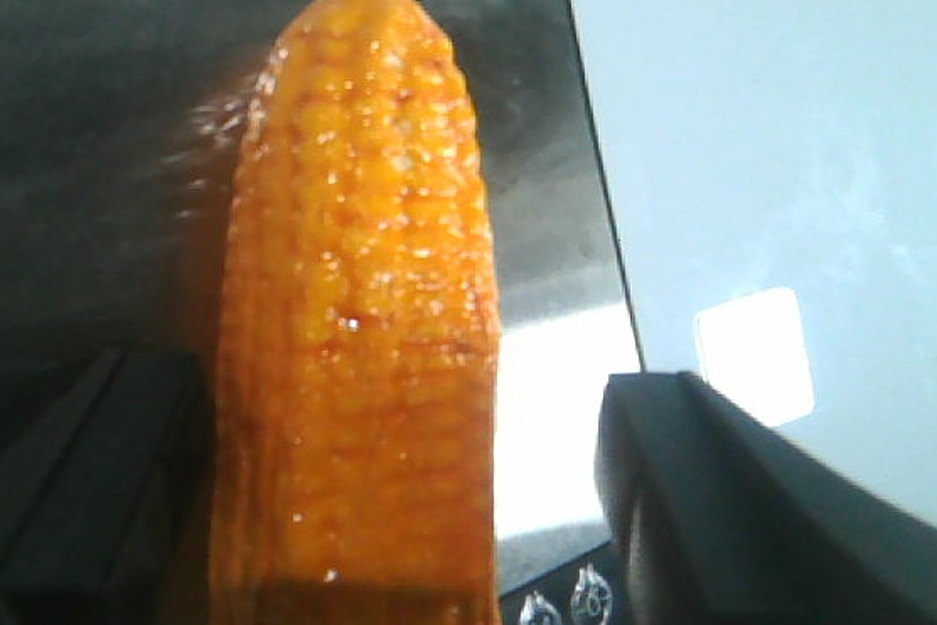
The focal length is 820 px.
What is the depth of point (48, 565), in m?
0.073
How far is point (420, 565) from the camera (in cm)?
10.8
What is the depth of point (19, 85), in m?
0.127
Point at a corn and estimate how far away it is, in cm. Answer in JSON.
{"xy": [354, 538], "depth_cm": 10.5}
